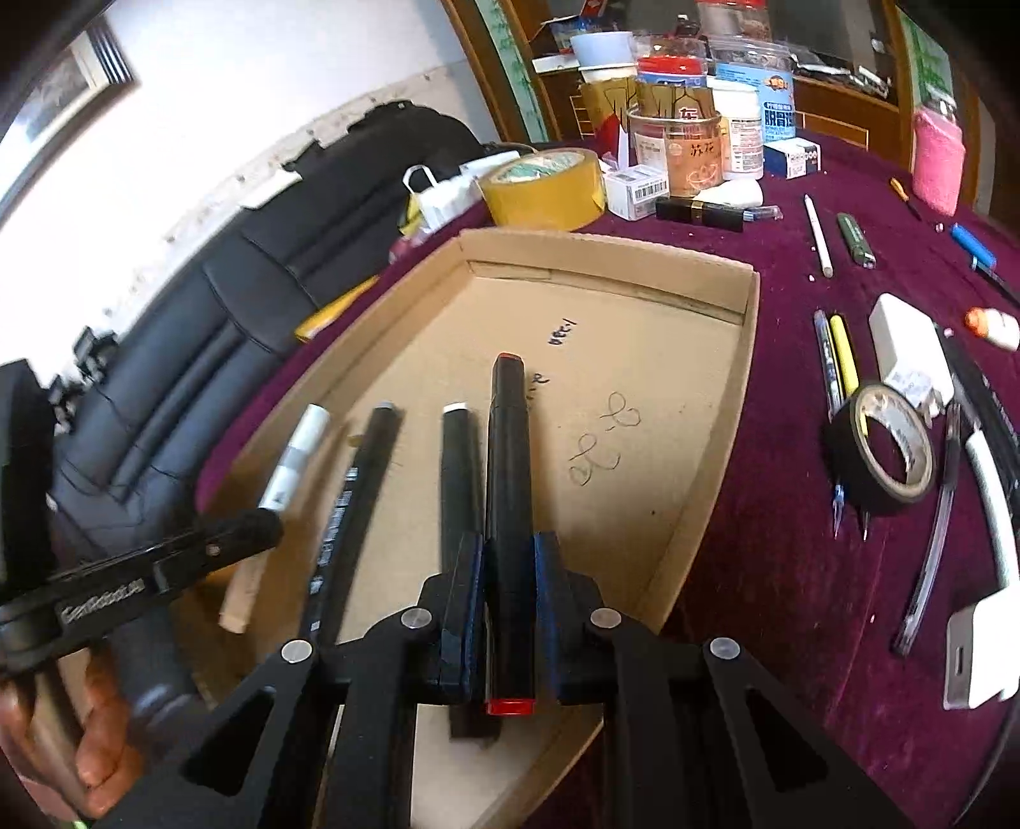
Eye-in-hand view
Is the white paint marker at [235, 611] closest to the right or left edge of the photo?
left
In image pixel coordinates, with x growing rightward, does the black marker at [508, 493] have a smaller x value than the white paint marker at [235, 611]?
no
